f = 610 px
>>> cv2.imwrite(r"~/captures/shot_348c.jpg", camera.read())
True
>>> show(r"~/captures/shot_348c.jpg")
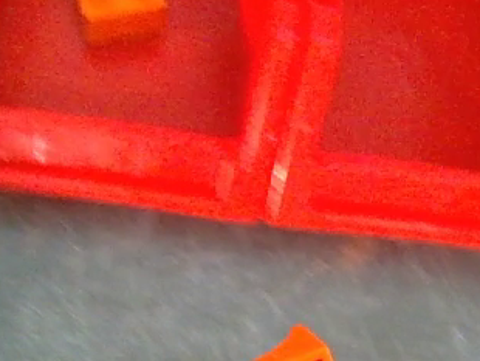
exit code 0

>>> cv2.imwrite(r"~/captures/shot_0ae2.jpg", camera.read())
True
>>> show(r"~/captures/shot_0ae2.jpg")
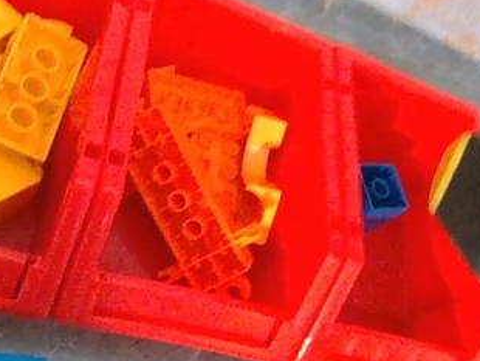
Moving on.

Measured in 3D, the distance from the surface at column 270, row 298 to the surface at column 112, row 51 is 5.7 inches.
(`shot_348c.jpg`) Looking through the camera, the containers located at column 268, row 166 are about 7.8 inches away.
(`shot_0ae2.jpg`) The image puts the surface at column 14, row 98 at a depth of 10.9 inches.
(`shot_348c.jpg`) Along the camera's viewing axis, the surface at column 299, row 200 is 8.1 inches out.
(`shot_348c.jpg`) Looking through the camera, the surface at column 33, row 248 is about 8.8 inches away.
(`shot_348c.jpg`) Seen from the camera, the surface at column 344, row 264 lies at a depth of 9.5 inches.
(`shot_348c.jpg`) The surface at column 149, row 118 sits 9.7 inches from the camera.
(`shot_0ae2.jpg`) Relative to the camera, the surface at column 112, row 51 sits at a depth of 11.0 inches.
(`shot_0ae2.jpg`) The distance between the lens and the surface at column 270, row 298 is 12.5 inches.
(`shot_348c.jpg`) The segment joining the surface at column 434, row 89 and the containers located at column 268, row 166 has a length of 4.5 inches.
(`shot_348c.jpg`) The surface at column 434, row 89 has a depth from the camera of 10.7 inches.
